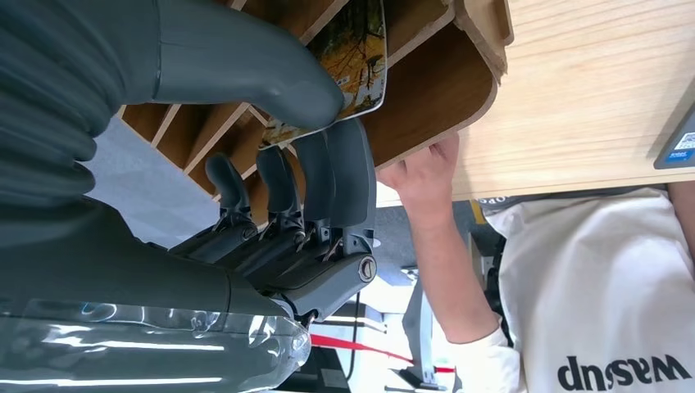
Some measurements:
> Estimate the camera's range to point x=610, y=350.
I'd say 629 millimetres.
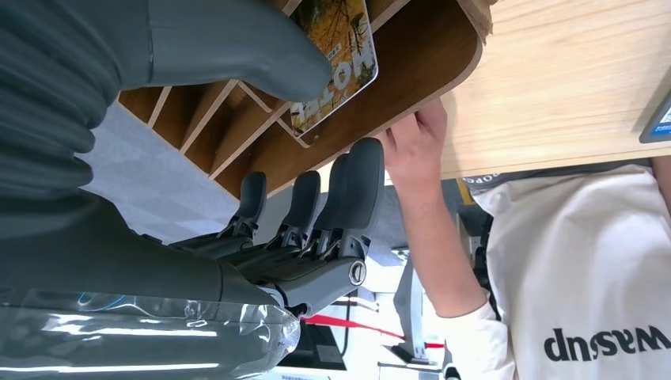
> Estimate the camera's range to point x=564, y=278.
I'd say 661 millimetres.
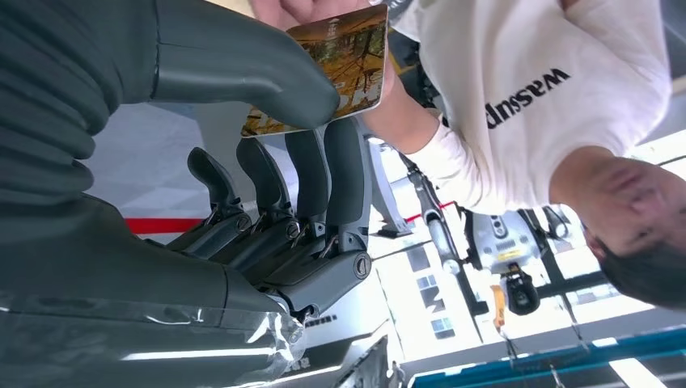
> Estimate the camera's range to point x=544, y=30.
I'd say 743 millimetres.
